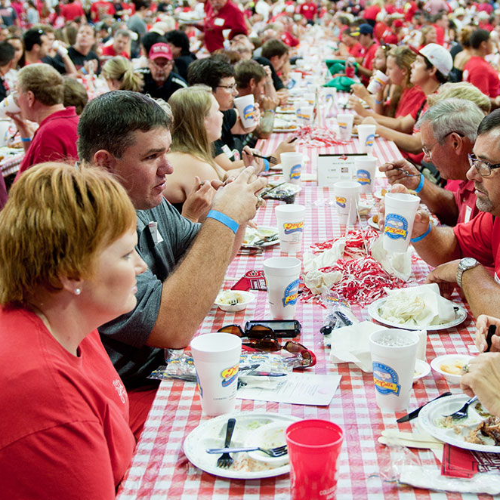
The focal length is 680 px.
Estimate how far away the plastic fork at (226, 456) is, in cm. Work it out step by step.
Opposite edges: (235, 418), (223, 467)
Real size ≈ 10.9 cm
Apparent size = √((235 - 223)² + (467 - 418)²) = 50 px
Depth = focal length · real size / apparent size = 680 · 10.9 / 50 = 148.2 cm
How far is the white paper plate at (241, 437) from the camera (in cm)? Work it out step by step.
Opposite edges: (186, 457), (288, 457)
Real size ≈ 22.6 cm
Apparent size = 288 - 186 = 102 px
Depth = focal length · real size / apparent size = 680 · 22.6 / 102 = 150.7 cm
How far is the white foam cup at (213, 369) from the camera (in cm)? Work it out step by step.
Opposite edges: (214, 332), (228, 412)
Real size ≈ 19.3 cm
Apparent size = √((228 - 214)² + (412 - 332)²) = 81 px
Depth = focal length · real size / apparent size = 680 · 19.3 / 81 = 162.0 cm
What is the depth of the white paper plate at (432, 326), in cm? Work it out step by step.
Opposite edges: (366, 309), (466, 318)
Real size ≈ 32.3 cm
Apparent size = √((466 - 366)² + (318 - 309)²) = 100 px
Depth = focal length · real size / apparent size = 680 · 32.3 / 100 = 219.6 cm
